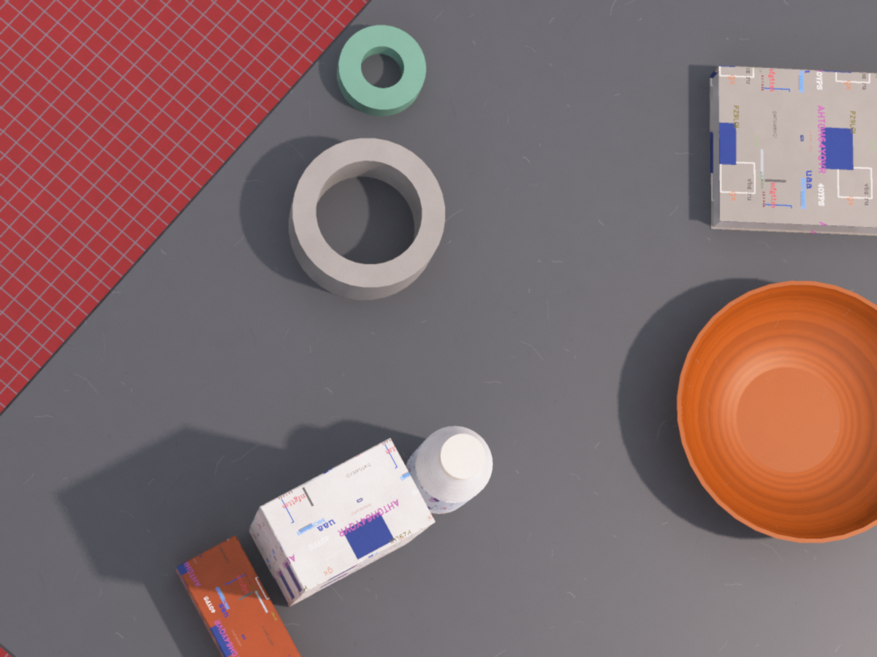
Roughly how far is the bottle at x=450, y=468 from the box at x=340, y=522 in the actual scene? (Unit: m) No need to be exact.
0.1 m
What distance is the box at x=340, y=522 from the camera at? (Unit: m) No need to be exact.
1.5 m
So how far away from us is the bottle at x=450, y=468 in this picture? (Unit: m) No need to be exact.
1.5 m
Tell me how far into the scene the spot at pixel x=405, y=179 sits, measured from the camera. (Unit: m) No need to be exact.
1.7 m
Next, the distance between the spot at pixel x=405, y=179 and the spot at pixel x=835, y=323. (Unit: m) No need to be exact.
0.3 m
what is distance of the spot at pixel x=786, y=490 to the camera
(Unit: m) No need to be exact.
1.7 m
What's the z-distance of the spot at pixel x=835, y=323 from the camera? (Unit: m) No need to be exact.
1.7 m
